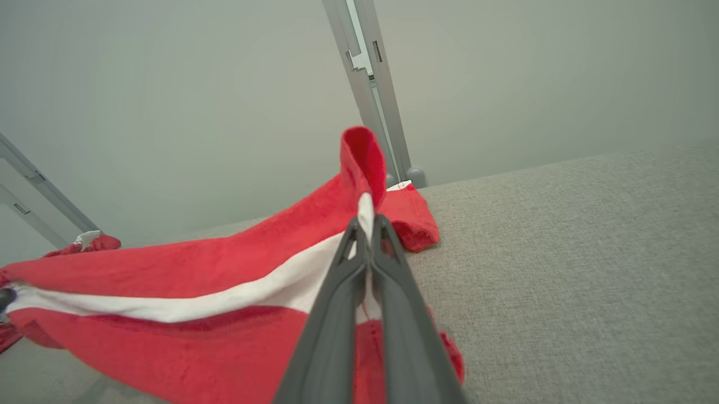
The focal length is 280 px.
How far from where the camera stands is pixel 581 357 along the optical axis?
0.145 m

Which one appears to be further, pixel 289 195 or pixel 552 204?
pixel 289 195

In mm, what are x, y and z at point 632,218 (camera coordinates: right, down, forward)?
(208, 13, 205)

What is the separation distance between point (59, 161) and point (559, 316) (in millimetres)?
1133

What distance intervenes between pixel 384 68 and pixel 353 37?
7.6 centimetres

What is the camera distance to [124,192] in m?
0.776

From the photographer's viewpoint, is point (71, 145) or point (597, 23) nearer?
point (597, 23)

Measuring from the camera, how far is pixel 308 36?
0.492 metres

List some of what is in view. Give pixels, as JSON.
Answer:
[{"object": "garment", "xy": [185, 280]}]

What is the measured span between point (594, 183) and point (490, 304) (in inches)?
6.67

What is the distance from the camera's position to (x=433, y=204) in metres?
0.297

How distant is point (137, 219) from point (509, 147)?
1041mm

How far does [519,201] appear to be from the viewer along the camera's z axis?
0.258 meters

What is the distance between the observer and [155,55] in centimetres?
54.0

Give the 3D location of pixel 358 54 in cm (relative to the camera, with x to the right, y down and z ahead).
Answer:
(-0.3, -27.0, 50.3)

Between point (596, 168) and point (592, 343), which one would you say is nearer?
point (592, 343)

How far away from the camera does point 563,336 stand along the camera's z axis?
15.5 cm

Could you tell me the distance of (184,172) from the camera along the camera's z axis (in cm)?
70.7
